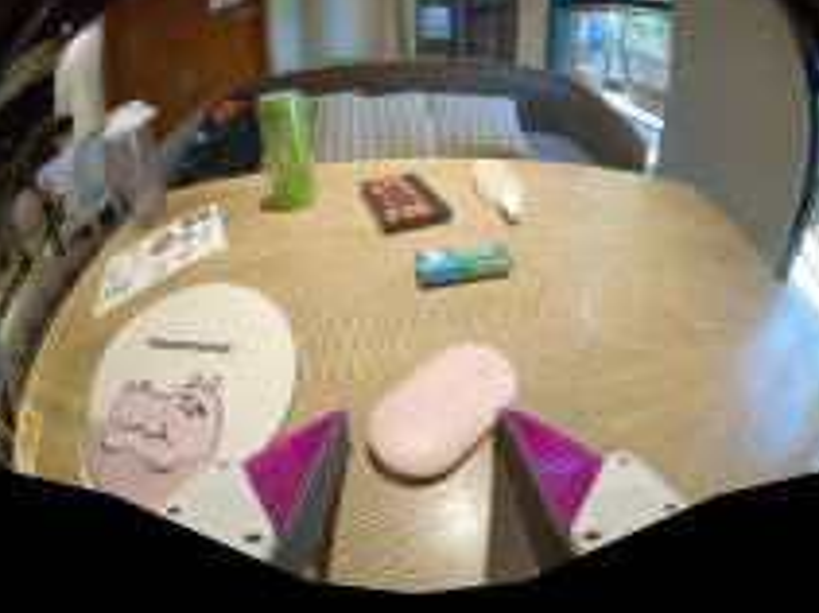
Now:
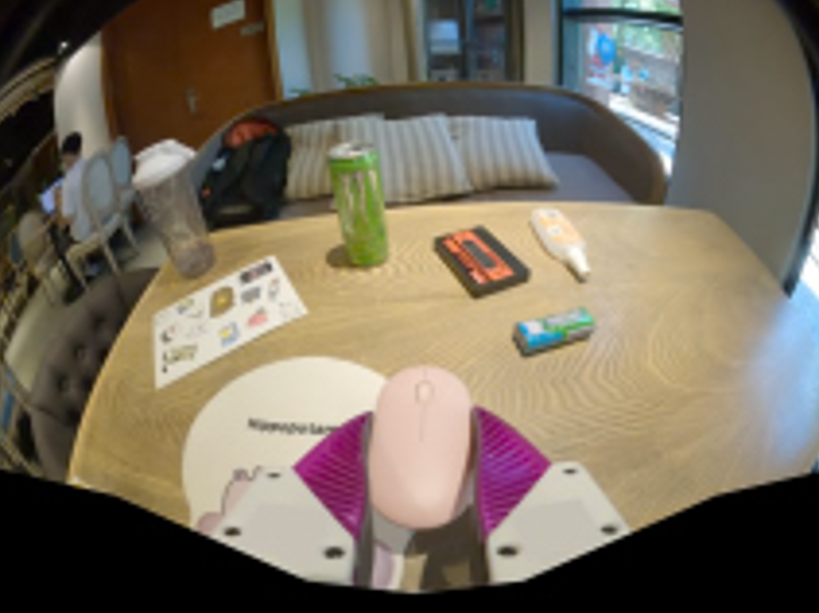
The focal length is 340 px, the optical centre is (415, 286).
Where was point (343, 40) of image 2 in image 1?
[336, 24]
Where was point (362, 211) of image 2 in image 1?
[285, 153]
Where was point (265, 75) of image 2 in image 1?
[258, 57]
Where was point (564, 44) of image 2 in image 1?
[556, 31]
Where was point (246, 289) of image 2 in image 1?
[184, 232]
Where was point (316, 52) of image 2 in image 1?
[309, 35]
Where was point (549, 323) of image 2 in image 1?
[453, 254]
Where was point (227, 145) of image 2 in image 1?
[210, 120]
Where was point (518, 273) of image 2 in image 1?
[437, 212]
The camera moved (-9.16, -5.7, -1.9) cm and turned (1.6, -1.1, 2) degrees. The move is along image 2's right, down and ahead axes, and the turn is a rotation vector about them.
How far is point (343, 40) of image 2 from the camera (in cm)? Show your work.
Match in image 1: (336, 24)
Lens distortion: too large to triangulate
Estimated depth: about 212.0 cm
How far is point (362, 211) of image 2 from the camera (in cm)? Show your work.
Match in image 1: (285, 153)
Lens distortion: too large to triangulate
Estimated depth: about 38.0 cm
